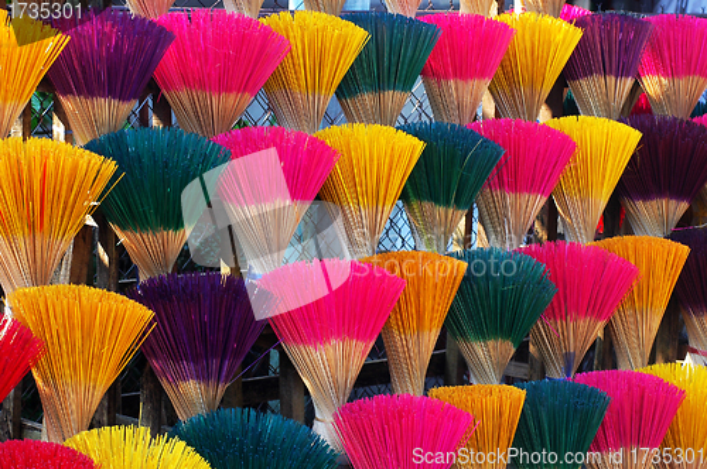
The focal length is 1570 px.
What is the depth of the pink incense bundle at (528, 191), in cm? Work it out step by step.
Opposite edges: (509, 118), (509, 250)
True span ≈ 26.3 cm
Span in the image = 250 − 118 = 132 px
Distance = focal length × true span ÷ span in the image = 1570 × 26.3 ÷ 132 = 312.8 cm
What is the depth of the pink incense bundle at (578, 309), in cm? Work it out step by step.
Opposite edges: (566, 241), (566, 377)
True span ≈ 26.5 cm
Span in the image = 377 − 241 = 136 px
Distance = focal length × true span ÷ span in the image = 1570 × 26.5 ÷ 136 = 305.9 cm
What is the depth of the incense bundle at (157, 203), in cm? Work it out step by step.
Opposite edges: (145, 127), (145, 279)
True span ≈ 27.4 cm
Span in the image = 279 − 127 = 152 px
Distance = focal length × true span ÷ span in the image = 1570 × 27.4 ÷ 152 = 283.0 cm
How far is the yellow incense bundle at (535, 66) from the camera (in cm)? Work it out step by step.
Opposite edges: (533, 12), (533, 121)
True span ≈ 23.0 cm
Span in the image = 121 − 12 = 109 px
Distance = focal length × true span ÷ span in the image = 1570 × 23.0 ÷ 109 = 331.3 cm
